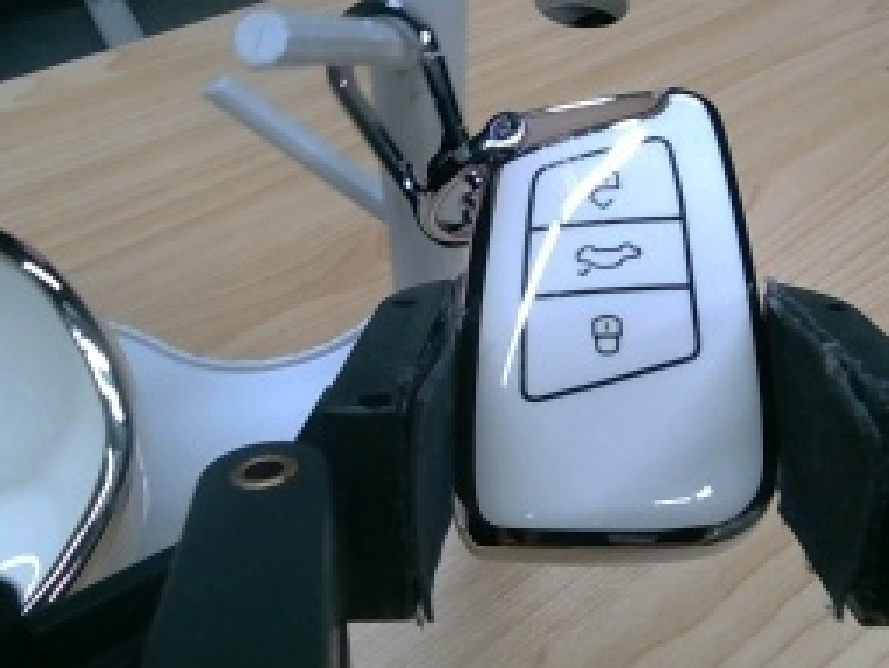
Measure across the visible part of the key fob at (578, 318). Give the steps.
Physical span ≈ 4.1 cm
Edge pixels: (467, 318), (757, 318)
Span in the image = 757 - 467 = 290 px
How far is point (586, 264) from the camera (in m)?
0.116
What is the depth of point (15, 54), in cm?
134.5
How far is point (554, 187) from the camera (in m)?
0.130
